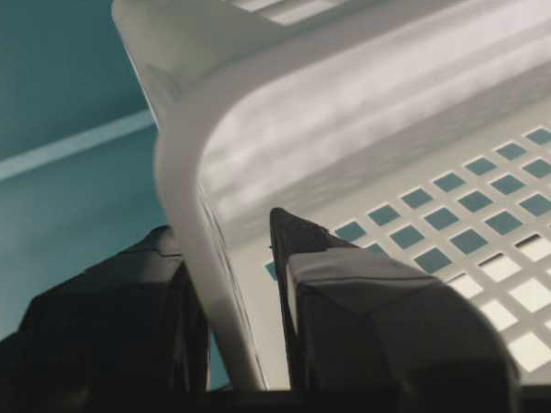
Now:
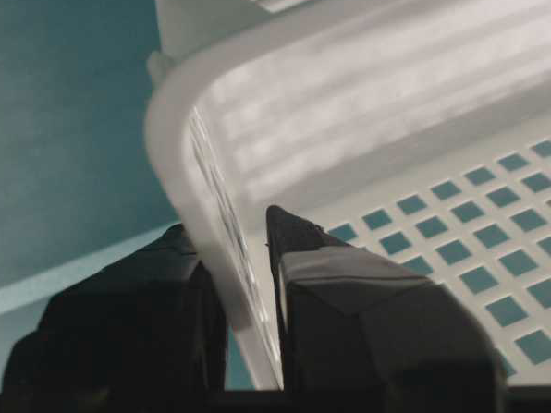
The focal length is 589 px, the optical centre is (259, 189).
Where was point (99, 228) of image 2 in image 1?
[4, 142]
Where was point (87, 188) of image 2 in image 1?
out of view
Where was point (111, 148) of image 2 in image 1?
[11, 90]
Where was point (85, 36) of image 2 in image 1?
out of view
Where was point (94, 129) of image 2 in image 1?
[0, 78]
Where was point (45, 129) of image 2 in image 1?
out of view
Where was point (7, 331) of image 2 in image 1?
out of view
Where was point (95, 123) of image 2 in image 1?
[1, 74]
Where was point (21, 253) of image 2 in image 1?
out of view
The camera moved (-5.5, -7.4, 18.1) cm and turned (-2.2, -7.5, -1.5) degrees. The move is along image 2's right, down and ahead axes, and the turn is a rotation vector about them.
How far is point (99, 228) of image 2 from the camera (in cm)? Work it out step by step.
In image 1: (4, 142)
Lens distortion: small
Without the rotation = (4, 142) rotated by (2.2, 7.5, 1.5) degrees = (92, 116)
Parallax in y = 116 − 228 = -112 px
Pixels from centre = 116 − 189 = -73 px
Depth = (focal length × move down − pixels from centre × move ahead) / parallax = (589 × (-7.4) − (-73) × 18.1) / (-112) = (-4358.6 − (-1321.3)) / (-112) = -3037.3 / (-112) = 27.1 cm
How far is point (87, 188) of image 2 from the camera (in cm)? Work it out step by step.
In image 1: out of view, so can't triangulate
Estimated depth ≈ 25.7 cm
